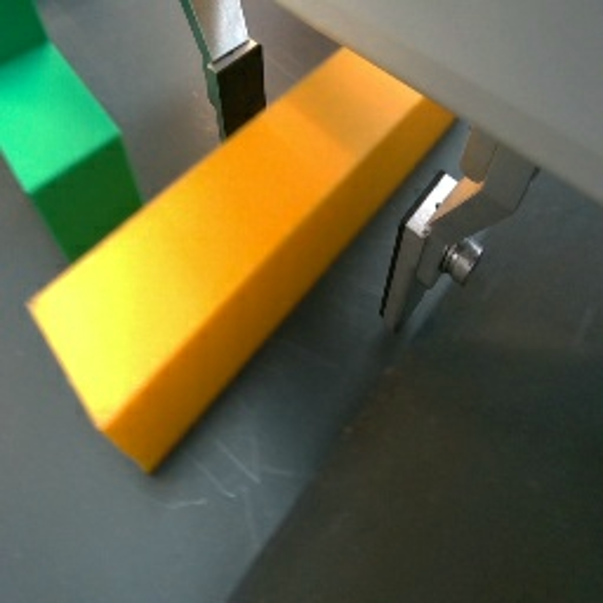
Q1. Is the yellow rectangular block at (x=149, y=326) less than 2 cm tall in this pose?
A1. nope

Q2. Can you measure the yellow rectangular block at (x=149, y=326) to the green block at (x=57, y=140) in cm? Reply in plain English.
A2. About 5.7 cm.

